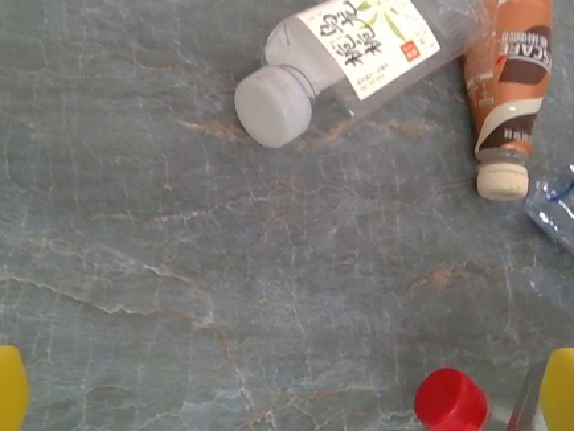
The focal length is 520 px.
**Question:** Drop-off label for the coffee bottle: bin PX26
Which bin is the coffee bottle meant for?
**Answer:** The coffee bottle should go in bin PX26.

**Question:** what is distance of the spot at x=169, y=262 to the camera
(Unit: centimeters) A rough figure will do. Answer in a sentence.
**Answer:** It's roughly 25 centimetres from the lens.

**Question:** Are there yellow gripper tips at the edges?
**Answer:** Yes, on both sides.

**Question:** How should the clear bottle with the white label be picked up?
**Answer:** Grip it gently around the body so the thin plastic doesn't get crushed.

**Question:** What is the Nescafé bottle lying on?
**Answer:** A grey, veined stone-like surface.

**Question:** Tell me how far into the scene the spot at x=452, y=341 sits, measured from the camera. (Unit: centimeters) A rough figure will do. Tell me briefly.
**Answer:** 32 centimetres or so.

**Question:** Say the depth of the spot at x=423, y=164. (Unit: centimeters) A rough figure will do. Answer in a sentence.
**Answer:** It's 35 centimetres away.

**Question:** Is it the cream cap at pixel x=503, y=181 or the red cap at pixel x=451, y=406 that's closer to the camera? Tell me briefly.
**Answer:** Should be the red cap.

